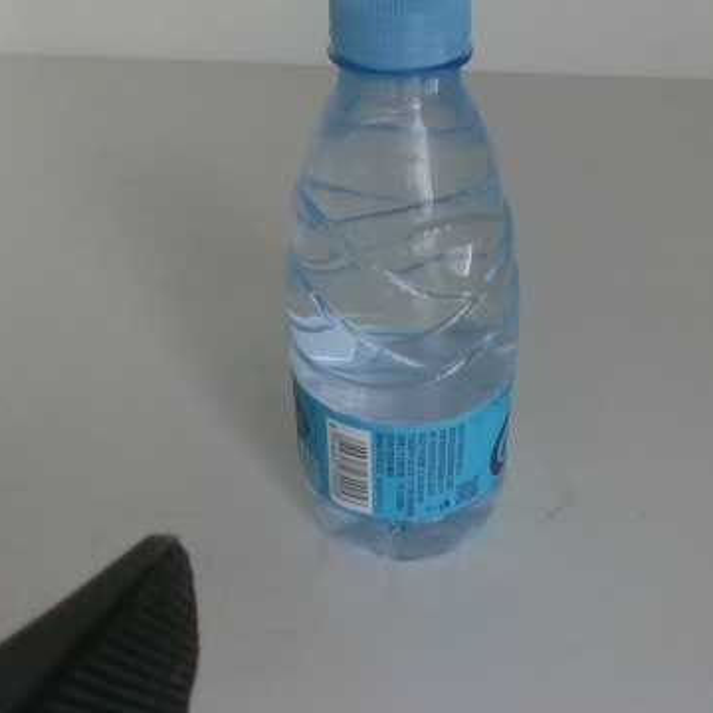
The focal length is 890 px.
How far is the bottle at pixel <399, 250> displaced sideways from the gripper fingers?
left by 1.3 cm

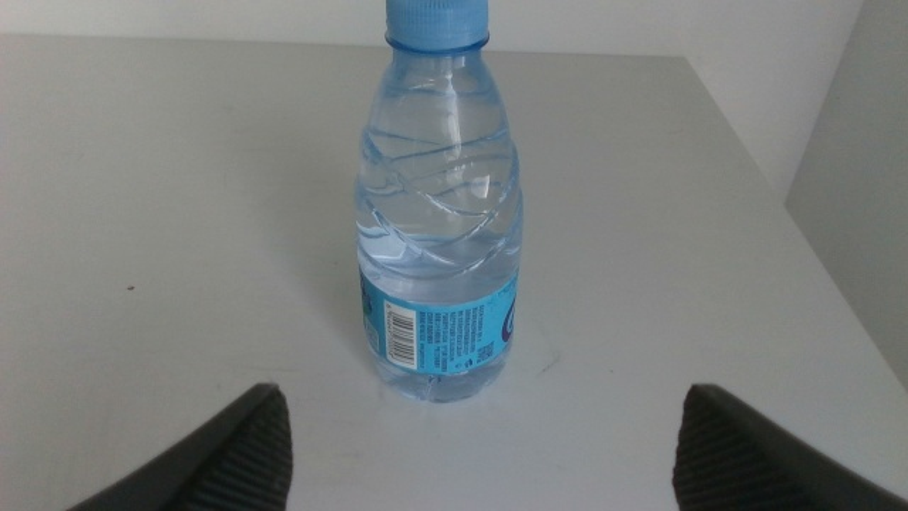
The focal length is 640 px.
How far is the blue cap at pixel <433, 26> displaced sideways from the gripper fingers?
left by 1.3 cm

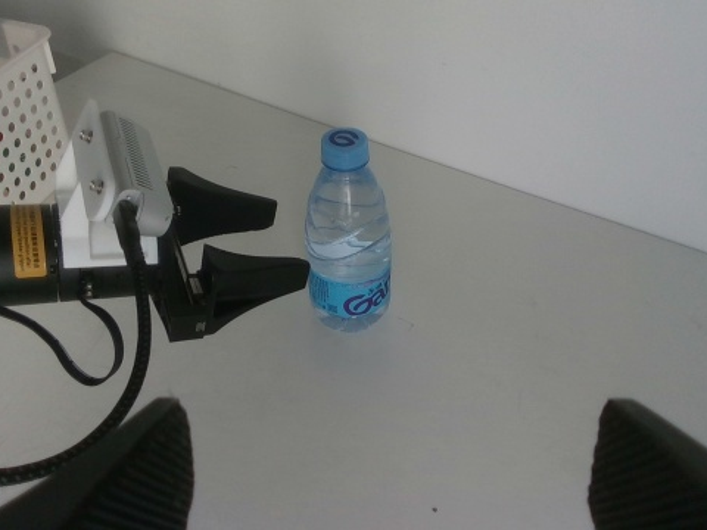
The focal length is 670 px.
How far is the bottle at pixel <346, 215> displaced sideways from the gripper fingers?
left by 1.8 cm

